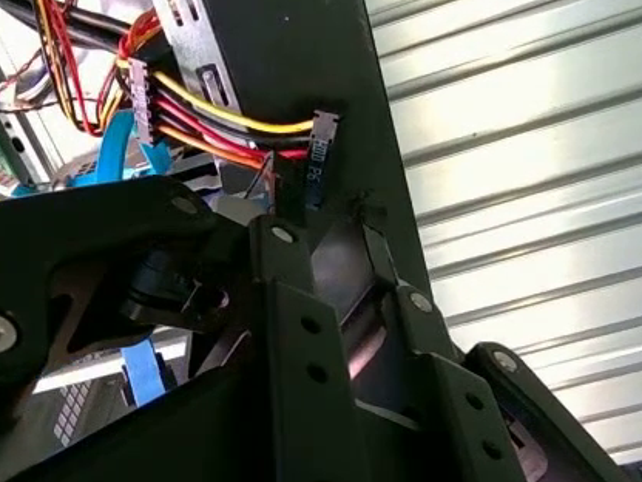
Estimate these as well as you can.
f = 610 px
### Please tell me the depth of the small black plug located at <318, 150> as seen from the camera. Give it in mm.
146 mm

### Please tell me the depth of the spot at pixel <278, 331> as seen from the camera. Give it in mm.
86 mm

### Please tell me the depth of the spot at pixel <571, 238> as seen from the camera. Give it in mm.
383 mm

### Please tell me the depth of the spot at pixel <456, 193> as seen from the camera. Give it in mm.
363 mm

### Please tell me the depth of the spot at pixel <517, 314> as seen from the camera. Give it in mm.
407 mm

